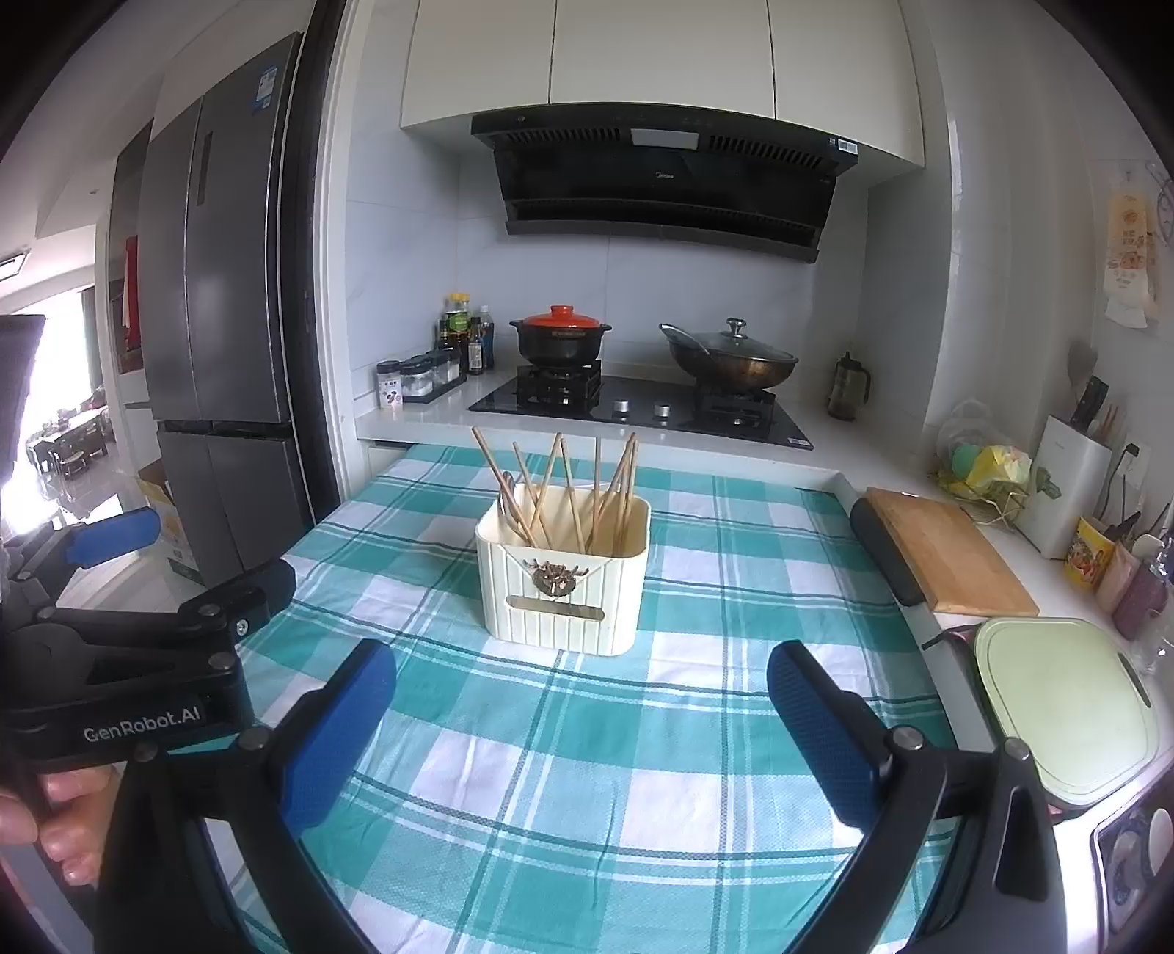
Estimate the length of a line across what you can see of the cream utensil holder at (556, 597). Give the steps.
Physical size ≈ 15.7 cm
Edge pixels: (478, 557), (644, 578)
Size in the image = √((644 - 478)² + (578 - 557)²) = 167 px
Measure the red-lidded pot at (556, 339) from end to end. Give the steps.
Physical size ≈ 20.1 cm
Edge pixels: (519, 336), (602, 336)
Size in the image = 602 - 519 = 83 px
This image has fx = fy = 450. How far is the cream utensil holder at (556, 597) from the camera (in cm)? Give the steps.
Distance = focal length × physical size / size in the image = 450 × 15.7 / 167 = 42.3 cm
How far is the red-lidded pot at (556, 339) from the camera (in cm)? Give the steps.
Distance = focal length × physical size / size in the image = 450 × 20.1 / 83 = 109.0 cm
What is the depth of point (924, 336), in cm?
73.9
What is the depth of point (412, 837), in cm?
25.9
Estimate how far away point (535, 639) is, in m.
0.452
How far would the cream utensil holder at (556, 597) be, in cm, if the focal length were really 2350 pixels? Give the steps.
Distance = focal length × physical size / size in the image = 2350 × 15.7 / 167 = 220.9 cm
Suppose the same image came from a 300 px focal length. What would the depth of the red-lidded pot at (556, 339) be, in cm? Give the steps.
Distance = focal length × physical size / size in the image = 300 × 20.1 / 83 = 72.7 cm
